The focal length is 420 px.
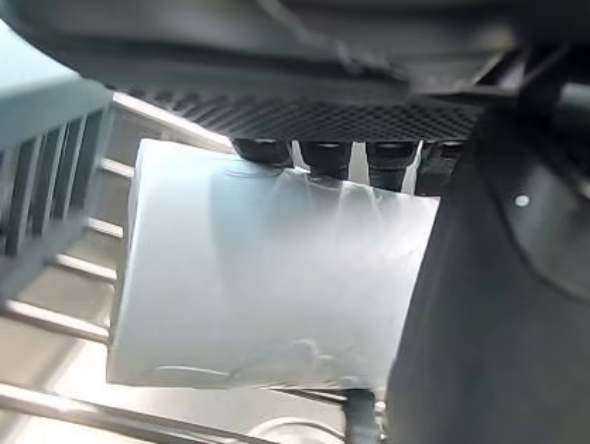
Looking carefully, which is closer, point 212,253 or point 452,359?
point 452,359

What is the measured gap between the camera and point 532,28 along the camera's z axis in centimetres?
4.0

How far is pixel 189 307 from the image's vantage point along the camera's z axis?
3.53 inches

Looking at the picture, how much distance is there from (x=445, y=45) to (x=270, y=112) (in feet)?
0.111

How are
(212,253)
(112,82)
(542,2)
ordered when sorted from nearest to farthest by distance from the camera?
(542,2) → (112,82) → (212,253)

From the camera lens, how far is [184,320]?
90 mm

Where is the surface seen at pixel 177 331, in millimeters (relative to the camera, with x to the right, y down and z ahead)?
(-24, 23, 90)

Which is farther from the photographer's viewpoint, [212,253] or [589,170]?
[212,253]

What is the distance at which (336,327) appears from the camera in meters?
0.100

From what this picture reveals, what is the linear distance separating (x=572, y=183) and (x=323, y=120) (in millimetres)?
42

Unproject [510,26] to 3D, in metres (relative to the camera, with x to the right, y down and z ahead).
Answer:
(0.022, -0.020, 0.040)

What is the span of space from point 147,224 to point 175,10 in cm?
5.2

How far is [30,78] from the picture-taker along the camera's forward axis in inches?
5.25

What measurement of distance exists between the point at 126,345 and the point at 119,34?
0.062 m

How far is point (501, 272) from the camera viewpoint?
0.157ft

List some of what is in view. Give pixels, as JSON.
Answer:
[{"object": "cup", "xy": [254, 269]}]

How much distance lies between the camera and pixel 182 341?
0.296 feet

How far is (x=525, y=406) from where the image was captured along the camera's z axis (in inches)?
1.87
